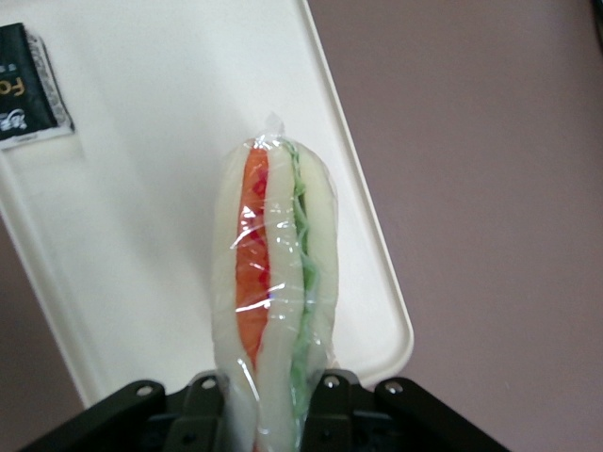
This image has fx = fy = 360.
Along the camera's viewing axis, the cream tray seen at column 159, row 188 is 11.2 in out.
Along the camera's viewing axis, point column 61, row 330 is 11.2 in out.
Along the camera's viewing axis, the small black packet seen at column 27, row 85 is 9.7 in out.
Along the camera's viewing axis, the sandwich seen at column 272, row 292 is 5.3 in out.
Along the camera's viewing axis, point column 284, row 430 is 4.4 in out.
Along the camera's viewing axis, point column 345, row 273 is 12.0 in out.
